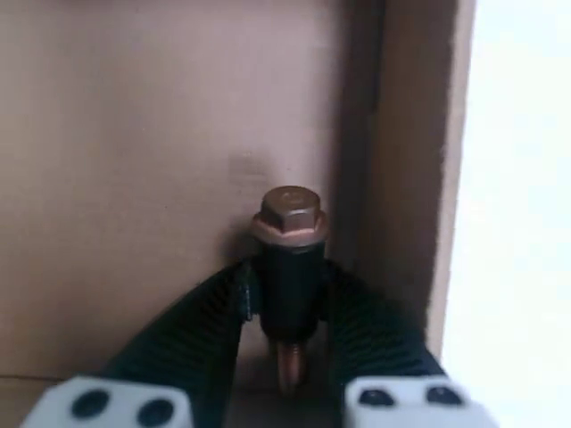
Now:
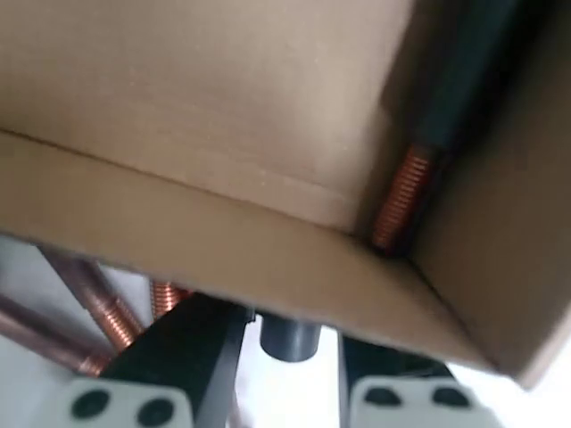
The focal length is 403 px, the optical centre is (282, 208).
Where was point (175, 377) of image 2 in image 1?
on the gripper
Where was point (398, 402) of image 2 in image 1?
on the gripper
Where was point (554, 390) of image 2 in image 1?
out of view
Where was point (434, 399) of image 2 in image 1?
on the gripper
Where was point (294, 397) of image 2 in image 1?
out of view
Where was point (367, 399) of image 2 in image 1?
on the gripper
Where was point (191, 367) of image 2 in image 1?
on the gripper
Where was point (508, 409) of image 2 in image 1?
out of view
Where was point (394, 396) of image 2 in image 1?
on the gripper
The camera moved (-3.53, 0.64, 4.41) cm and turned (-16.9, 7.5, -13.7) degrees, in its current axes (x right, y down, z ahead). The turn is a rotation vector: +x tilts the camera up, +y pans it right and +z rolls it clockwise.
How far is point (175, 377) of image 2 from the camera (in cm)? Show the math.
In image 1: it moves with the camera, so can't triangulate
Depth by eye ~ 8.1 cm
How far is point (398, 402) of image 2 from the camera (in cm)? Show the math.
In image 1: it moves with the camera, so can't triangulate
Depth by eye ~ 7.3 cm
